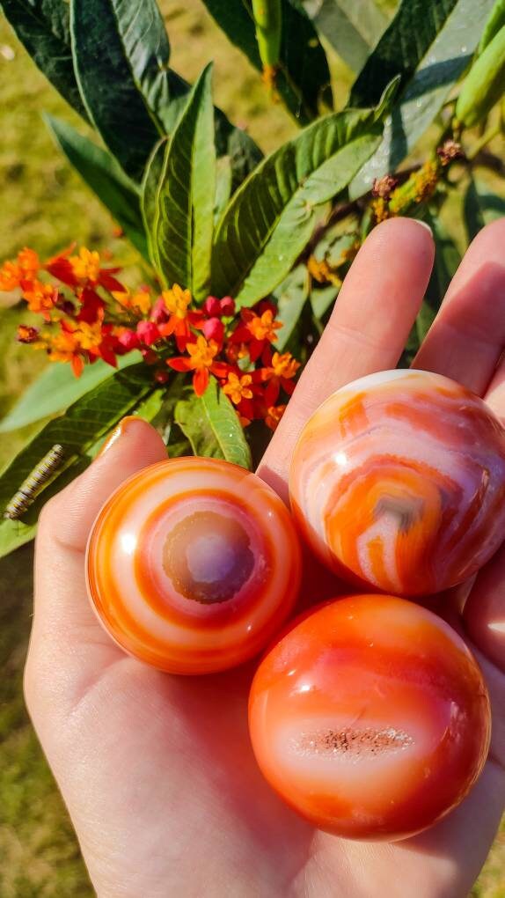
Prompt: Which one is more distant from the lens: the druzy crystal sphere at (369, 717) or the green leaf at (187, 196)? Format: JSON
Response: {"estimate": "green leaf"}

Prompt: Which is nearest the camera out of point (373, 698) and point (316, 85)? Format: JSON
Response: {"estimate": "point (373, 698)"}

Prompt: In terms of distance from the camera, does point (128, 509) exceed point (502, 315)? Format: JSON
Response: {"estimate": false}

Prompt: How much is the distance from the green leaf at (187, 196) to the druzy crystal sphere at (369, 717)? Give it in mm. Format: JSON
Response: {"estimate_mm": 127}

Prompt: Straight-line distance, point (502, 315) to point (128, 509)? Give it in mm. Format: JSON
Response: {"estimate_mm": 104}

